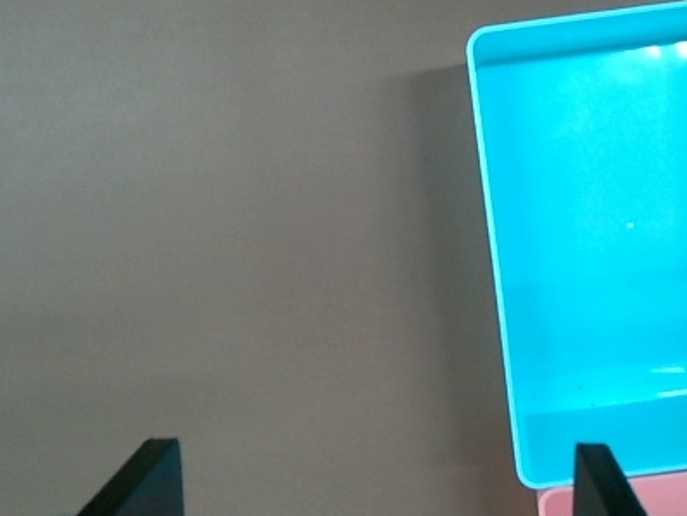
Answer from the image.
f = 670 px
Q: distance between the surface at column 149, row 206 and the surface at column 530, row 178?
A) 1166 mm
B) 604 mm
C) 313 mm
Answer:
C)
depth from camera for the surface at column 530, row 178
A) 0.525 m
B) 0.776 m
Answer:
A)
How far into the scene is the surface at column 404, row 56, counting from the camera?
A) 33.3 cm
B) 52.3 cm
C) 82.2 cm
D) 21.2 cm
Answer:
B)
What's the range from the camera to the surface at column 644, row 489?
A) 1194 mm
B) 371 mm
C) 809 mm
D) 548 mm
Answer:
D)
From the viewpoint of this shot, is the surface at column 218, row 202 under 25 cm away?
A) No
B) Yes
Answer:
A)
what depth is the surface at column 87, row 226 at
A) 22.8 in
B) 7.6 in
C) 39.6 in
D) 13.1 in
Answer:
A)
